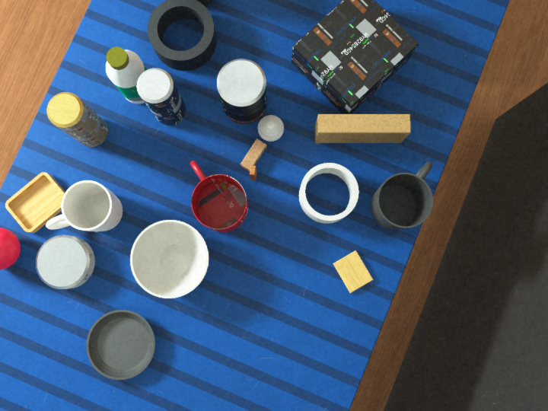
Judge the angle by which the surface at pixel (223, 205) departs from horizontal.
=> 0°.
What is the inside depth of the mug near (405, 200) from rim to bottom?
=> 3.1 inches.
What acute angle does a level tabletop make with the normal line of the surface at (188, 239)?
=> 43°.
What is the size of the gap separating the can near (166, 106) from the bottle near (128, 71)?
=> 0.5 inches.
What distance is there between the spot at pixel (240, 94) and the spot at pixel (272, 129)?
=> 3.5 inches.
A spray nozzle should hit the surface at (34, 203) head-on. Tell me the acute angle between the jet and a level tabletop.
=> 90°.
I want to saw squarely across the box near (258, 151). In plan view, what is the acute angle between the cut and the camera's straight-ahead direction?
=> 58°.
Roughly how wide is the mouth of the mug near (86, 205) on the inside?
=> 2.7 inches.
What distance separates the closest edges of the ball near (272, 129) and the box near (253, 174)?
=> 2.0 inches.
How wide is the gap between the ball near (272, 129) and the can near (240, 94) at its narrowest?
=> 0.3 inches.
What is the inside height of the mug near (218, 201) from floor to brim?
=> 2.8 inches.
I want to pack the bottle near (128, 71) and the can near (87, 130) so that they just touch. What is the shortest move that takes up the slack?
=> 2.0 inches.
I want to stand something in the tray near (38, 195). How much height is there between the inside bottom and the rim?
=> 0.5 inches.
